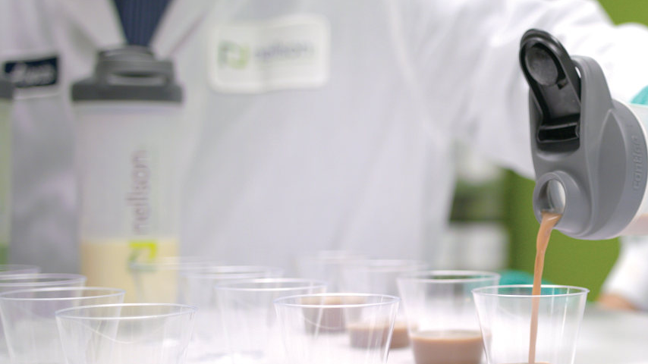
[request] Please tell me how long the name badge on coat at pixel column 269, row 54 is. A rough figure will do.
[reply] 12 centimeters
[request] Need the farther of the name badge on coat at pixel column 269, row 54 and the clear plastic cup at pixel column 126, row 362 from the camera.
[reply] the name badge on coat
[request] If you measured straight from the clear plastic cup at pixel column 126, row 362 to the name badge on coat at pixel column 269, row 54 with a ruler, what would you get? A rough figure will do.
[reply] 60 centimeters
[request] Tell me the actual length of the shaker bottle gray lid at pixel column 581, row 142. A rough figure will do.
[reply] 13 centimeters
